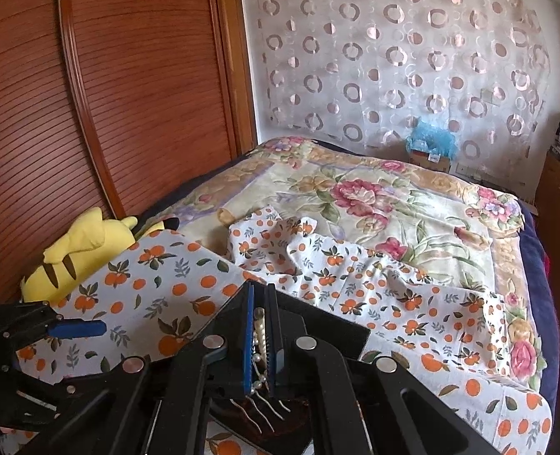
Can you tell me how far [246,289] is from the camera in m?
0.115

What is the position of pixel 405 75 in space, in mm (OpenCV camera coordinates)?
(881, -1032, 1382)

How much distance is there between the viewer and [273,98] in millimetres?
1983

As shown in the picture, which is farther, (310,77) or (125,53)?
(310,77)

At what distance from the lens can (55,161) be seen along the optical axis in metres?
0.560

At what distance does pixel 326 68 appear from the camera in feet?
5.333

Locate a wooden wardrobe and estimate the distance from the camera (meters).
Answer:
[52,114], 0.496 meters

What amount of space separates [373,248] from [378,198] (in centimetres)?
31.0

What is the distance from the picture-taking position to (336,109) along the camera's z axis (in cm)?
179.1

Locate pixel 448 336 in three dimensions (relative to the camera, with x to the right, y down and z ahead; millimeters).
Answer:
(376, 235, 440)

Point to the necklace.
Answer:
(259, 333)

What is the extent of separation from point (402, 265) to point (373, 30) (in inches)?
62.92

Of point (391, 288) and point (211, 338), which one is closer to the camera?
point (211, 338)

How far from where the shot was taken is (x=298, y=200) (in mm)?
971

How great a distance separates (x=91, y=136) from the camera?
62.2 cm

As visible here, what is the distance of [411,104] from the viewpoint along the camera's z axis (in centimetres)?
148.9

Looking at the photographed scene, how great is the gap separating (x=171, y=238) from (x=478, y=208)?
44.94 inches

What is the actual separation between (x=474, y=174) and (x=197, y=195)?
1.798 metres

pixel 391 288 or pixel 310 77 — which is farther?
pixel 310 77
